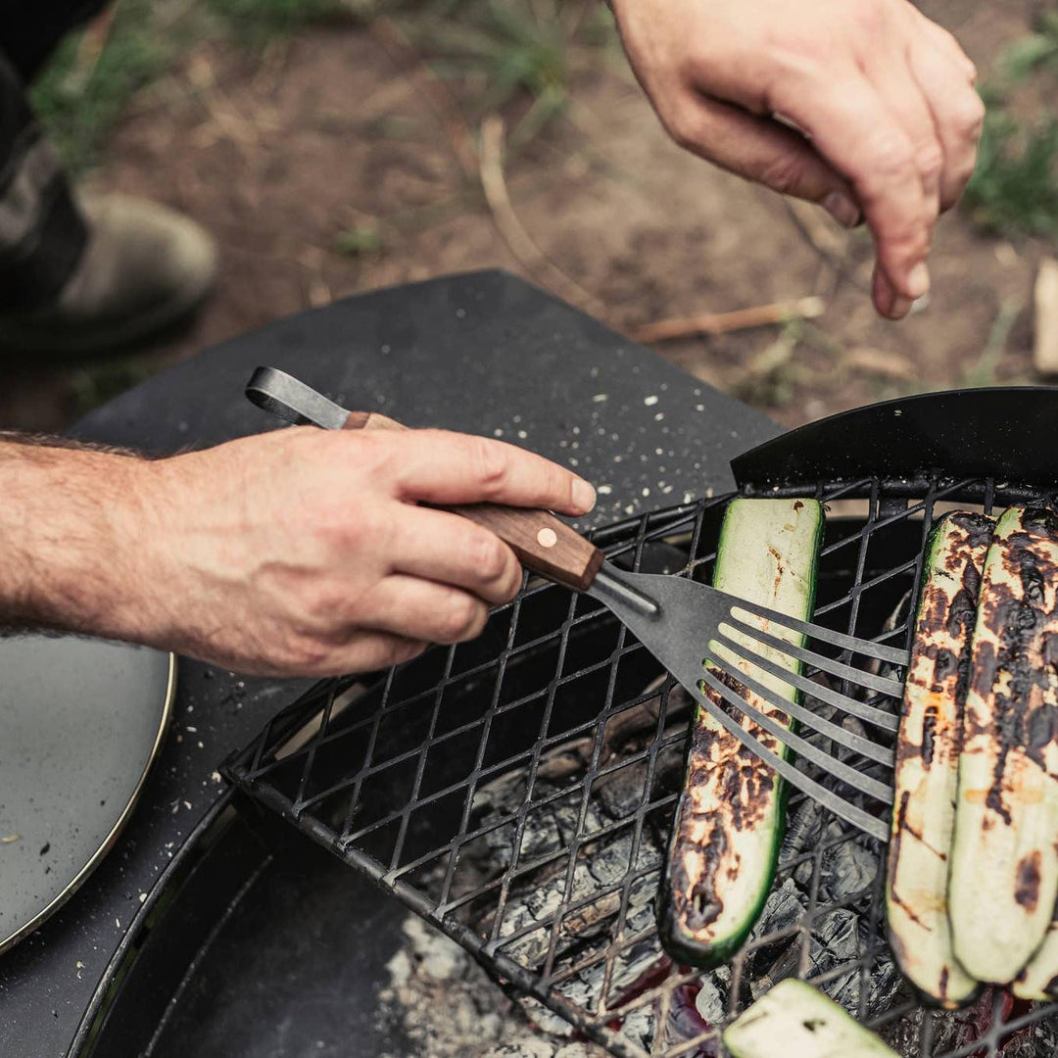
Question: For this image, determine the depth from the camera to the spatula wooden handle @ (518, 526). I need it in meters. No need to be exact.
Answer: 0.58 m

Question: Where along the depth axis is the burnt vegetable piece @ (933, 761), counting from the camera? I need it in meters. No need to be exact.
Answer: 0.57 m

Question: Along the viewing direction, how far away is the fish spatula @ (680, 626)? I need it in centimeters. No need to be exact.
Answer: 60 cm

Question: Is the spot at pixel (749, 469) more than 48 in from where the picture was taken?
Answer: No

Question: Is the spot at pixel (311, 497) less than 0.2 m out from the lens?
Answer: No

